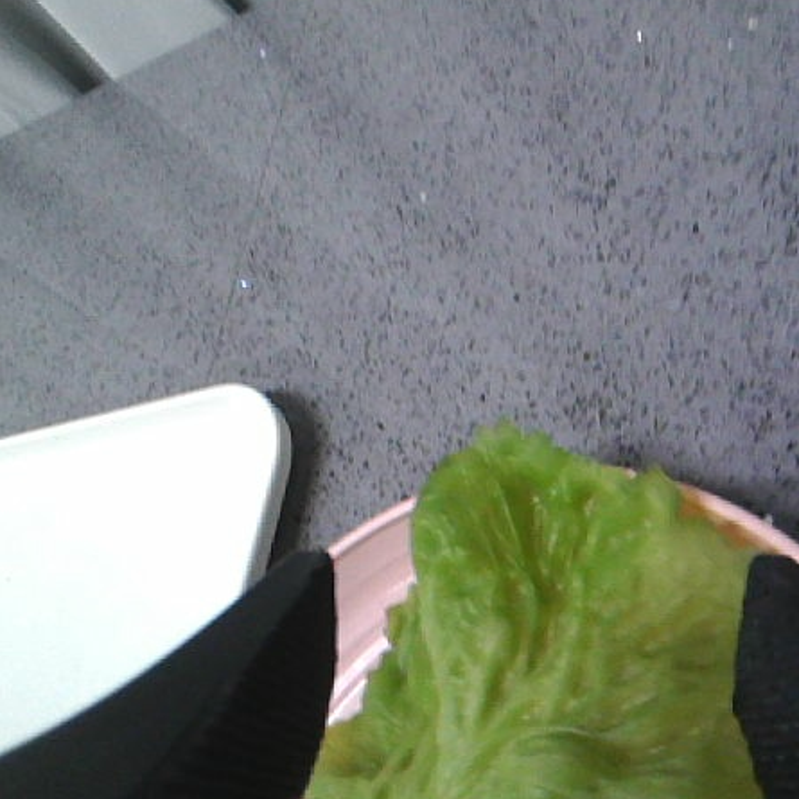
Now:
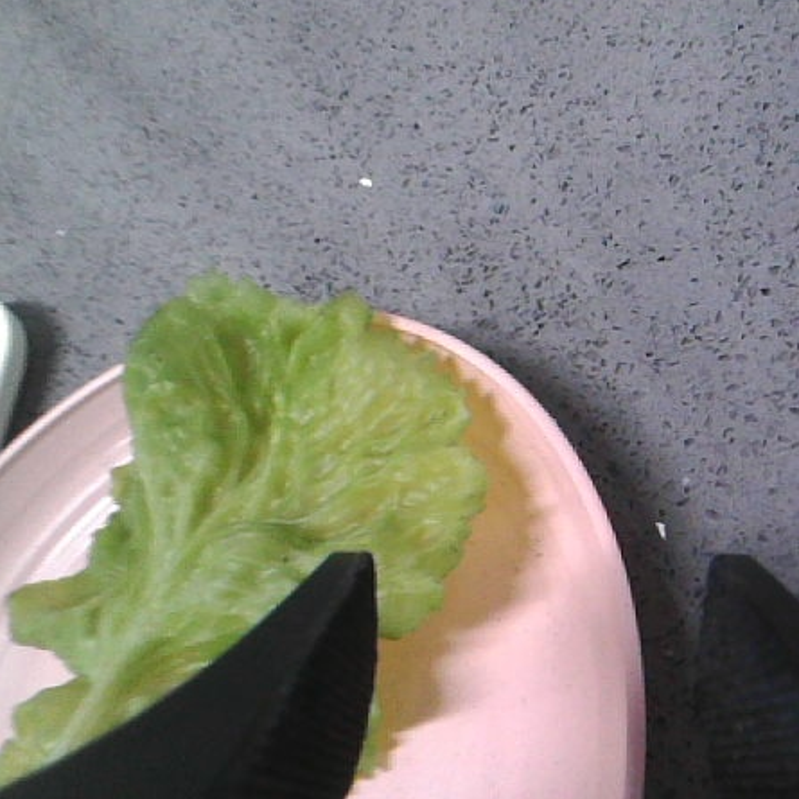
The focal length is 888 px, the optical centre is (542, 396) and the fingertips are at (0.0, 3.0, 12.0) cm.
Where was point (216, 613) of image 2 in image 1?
out of view
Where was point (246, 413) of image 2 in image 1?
[534, 583]
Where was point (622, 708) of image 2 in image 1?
out of view
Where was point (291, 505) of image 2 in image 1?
[590, 711]
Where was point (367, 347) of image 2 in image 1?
[678, 539]
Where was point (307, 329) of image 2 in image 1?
[600, 491]
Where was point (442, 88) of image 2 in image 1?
[725, 183]
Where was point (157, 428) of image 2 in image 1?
[446, 596]
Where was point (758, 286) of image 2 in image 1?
out of view
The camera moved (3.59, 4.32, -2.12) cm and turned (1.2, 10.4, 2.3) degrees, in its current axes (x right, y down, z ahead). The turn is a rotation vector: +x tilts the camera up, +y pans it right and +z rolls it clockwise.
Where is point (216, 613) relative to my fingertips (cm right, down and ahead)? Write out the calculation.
In image 1: out of view, so can't triangulate
Depth by eye ≈ 19.0 cm
Right of the camera = (x - centre x) · depth / focal length = (216 - 542) · 19.0 / 888 = -7.0 cm
Down from the camera = (y - centre y) · depth / focal length = (613 - 396) · 19.0 / 888 = 4.6 cm
From the fingertips = (right, down, depth) - fingertips = (-7.0, 4.6, 19.0) - (0.0, 3.0, 12.0) = (-7.0, 1.6, 7.0) cm
Between the fingers? no
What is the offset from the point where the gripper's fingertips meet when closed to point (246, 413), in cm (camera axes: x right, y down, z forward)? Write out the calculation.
In image 1: (534, 583)
Lens distortion: small
Without the rotation = (534, 583) rotated by (-1.2, -10.4, -2.3) degrees = (379, 610)
Parallax in y = 610 - 413 = 197 px
Pixels from centre = 610 - 396 = 214 px
Depth = (focal length · move down - pixels from centre · move ahead) / parallax = (888 · 4.32 - 214 · (-2.12)) / 197 = (3836.16 - (-453.68)) / 197 = 4289.84 / 197 = 21.8 cm
Right of the camera = (x - centre x) · depth / focal length = (246 - 542) · 21.8 / 888 = -7.3 cm
Down from the camera = (y - centre y) · depth / focal length = (413 - 396) · 21.8 / 888 = 0.4 cm
From the fingertips = (right, down, depth) - fingertips = (-7.3, 0.4, 21.8) - (0.0, 3.0, 12.0) = (-7.3, -2.6, 9.8) cm
Between the fingers? no
